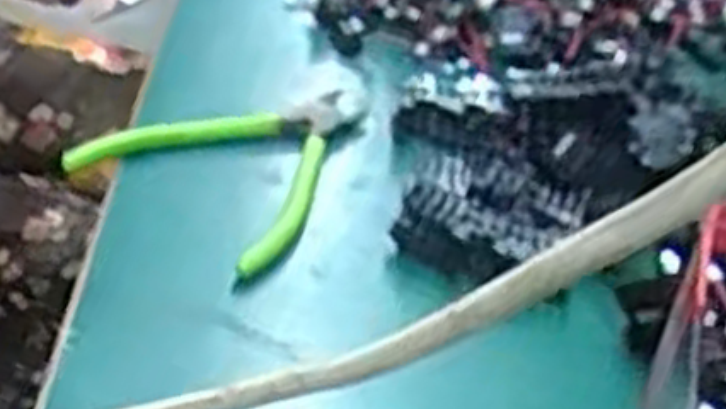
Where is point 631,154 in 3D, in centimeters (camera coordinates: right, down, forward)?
(11.1, -2.0, 56.9)

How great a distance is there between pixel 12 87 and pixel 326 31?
0.297 m

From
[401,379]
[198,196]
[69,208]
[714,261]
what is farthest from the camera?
[69,208]

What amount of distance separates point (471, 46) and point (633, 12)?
3.33 inches

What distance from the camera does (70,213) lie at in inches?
34.19

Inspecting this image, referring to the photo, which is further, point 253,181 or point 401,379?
point 253,181

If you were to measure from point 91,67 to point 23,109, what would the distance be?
0.184ft

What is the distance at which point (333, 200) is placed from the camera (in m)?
0.580

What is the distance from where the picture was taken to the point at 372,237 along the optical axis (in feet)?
1.824

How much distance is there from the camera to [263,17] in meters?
0.714

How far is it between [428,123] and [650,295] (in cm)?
15.0

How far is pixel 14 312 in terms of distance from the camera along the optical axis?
2.797 ft

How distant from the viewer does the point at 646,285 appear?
0.519 metres

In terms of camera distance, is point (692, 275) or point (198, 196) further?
point (198, 196)

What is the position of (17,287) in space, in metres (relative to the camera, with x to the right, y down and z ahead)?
(-0.232, 0.055, 0.846)

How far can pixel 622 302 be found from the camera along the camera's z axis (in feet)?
1.706

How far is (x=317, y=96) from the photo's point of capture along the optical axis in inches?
25.15

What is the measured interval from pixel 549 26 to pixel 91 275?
28.5cm

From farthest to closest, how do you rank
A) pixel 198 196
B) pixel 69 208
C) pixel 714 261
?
1. pixel 69 208
2. pixel 198 196
3. pixel 714 261

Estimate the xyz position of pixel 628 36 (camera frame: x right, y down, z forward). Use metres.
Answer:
(0.134, -0.086, 0.705)

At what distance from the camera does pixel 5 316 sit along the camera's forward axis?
0.853 meters

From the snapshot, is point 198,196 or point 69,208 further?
point 69,208

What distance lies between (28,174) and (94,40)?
104 millimetres
